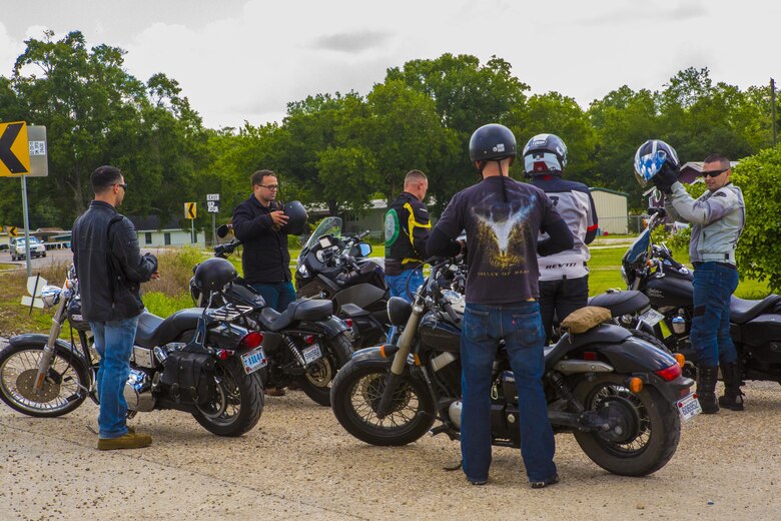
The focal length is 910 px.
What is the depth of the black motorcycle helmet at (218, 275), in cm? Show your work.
Opposite edges: (193, 275), (237, 275)
Real span ~ 33.1 cm
Span in pixels = 237 - 193 = 44 px
Depth = focal length * real span / span in pixels = 910 * 33.1 / 44 = 684.6 cm
